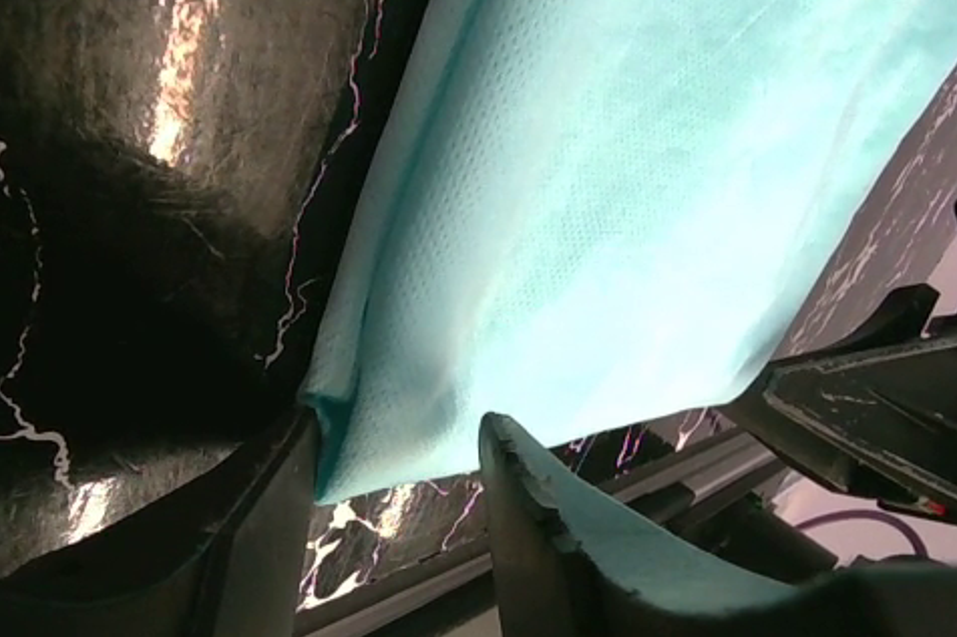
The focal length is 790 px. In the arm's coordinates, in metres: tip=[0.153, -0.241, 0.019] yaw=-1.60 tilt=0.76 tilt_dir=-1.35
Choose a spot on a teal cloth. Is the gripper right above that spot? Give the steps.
Teal cloth: pixel (686, 45)
Going straight down, the gripper lands at: (391, 436)
Gap right in the image ≈ 0.081 m
Gap up in the image ≈ 0.055 m
Image right, in the arm's axes = (cos(yaw), sin(yaw)) = (cos(-1.60), sin(-1.60)) = (-0.029, -1.000)
Image up, in the arm's axes = (-sin(yaw), cos(yaw)) = (1.000, -0.029)
Move = gap right × image right + gap up × image up = 0.081 × (-0.029, -1.000) + 0.055 × (1.000, -0.029) = (0.053, -0.083) m
New position = tip + move = (0.153, -0.241) + (0.053, -0.083) = (0.206, -0.324) m
Distance to move = √(0.053² + (-0.083)²) = 0.098 m
Lined up (within 0.02 m)? 0.098 ≥ 0.02, so no
